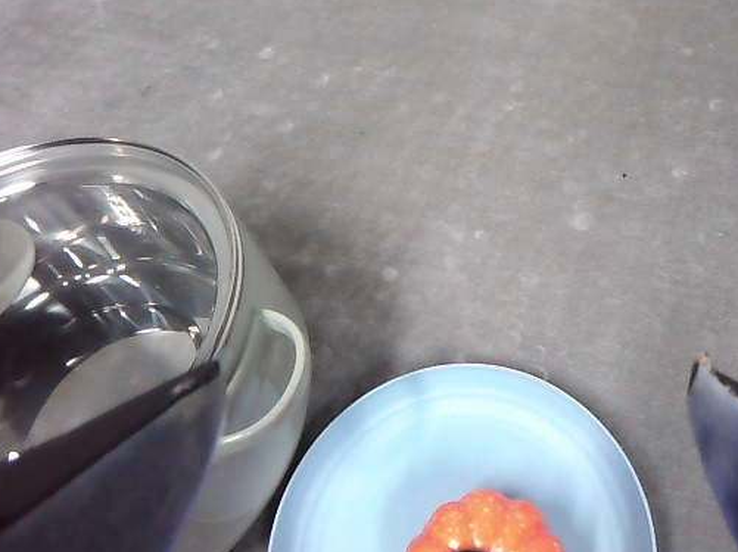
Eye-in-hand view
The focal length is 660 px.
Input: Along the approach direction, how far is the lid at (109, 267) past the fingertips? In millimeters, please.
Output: Roughly 277 mm.
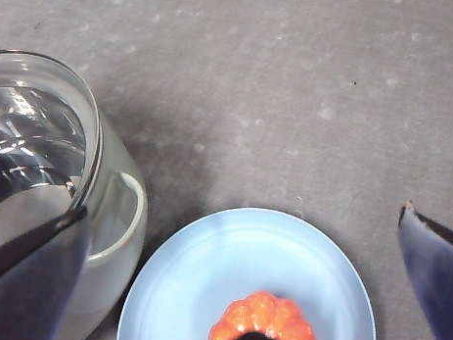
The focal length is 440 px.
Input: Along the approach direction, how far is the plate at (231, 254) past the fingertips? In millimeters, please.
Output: Roughly 217 mm.
